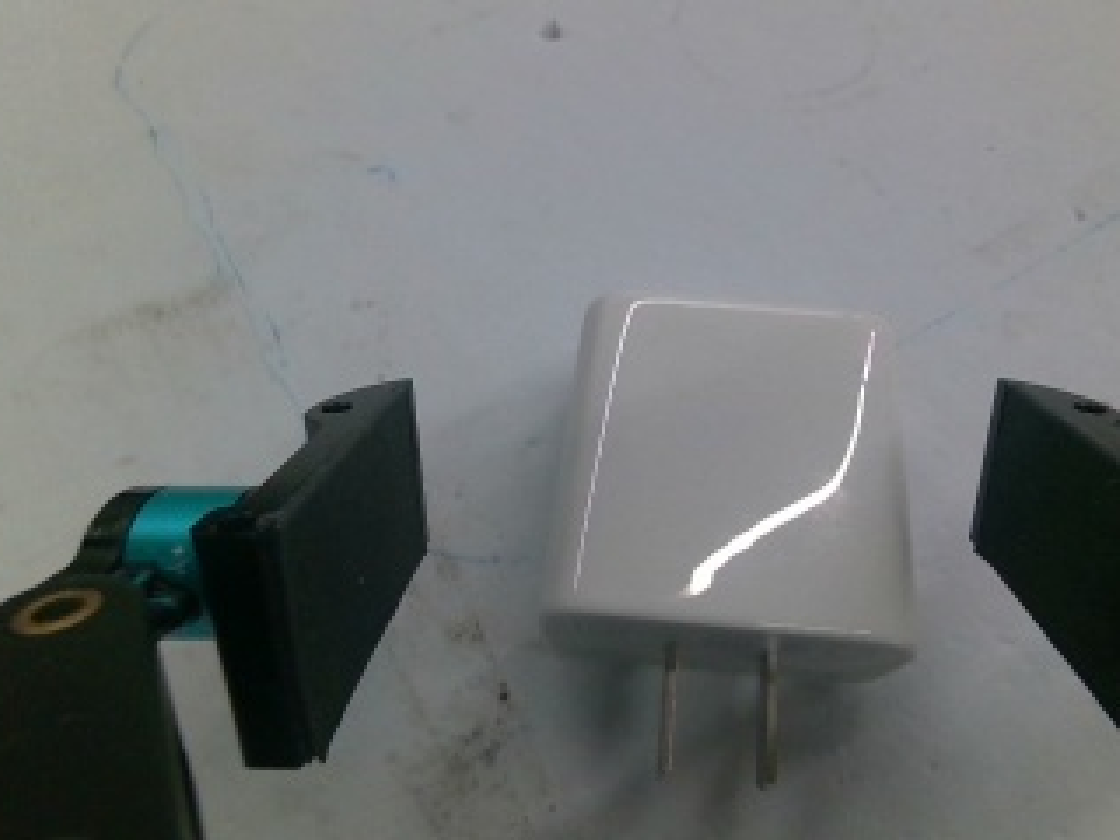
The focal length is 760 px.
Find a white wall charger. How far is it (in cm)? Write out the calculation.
Location: (733, 481)
Edge pixels: (551, 527), (907, 556)
Span in pixels = √((907 - 551)² + (556 - 527)²) = 357 px
True span ≈ 4.5 cm
Depth = focal length × true span / span in pixels = 760 × 4.5 / 357 = 9.6 cm
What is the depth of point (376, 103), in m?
0.170
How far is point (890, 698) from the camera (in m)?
0.112
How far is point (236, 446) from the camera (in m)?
0.129
